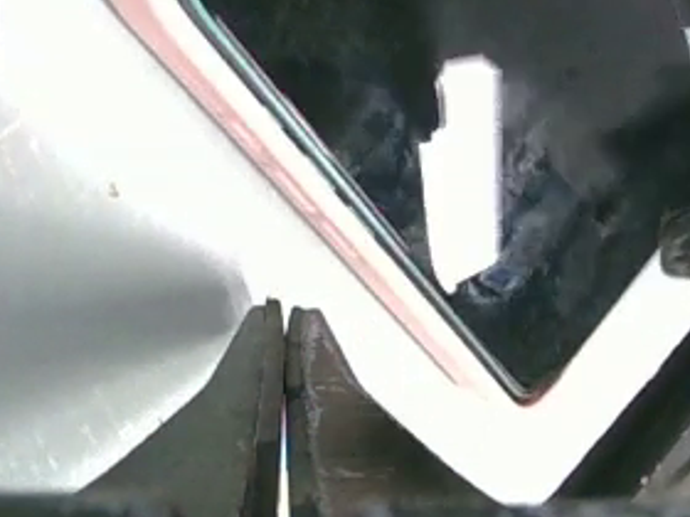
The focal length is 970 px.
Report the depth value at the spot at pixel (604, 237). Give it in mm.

205 millimeters

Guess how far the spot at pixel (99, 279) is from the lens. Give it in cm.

13.1 centimeters

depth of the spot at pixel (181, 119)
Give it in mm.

132 millimeters

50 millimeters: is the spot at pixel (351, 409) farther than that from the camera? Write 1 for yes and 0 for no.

1

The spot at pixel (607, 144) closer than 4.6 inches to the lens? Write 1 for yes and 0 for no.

0

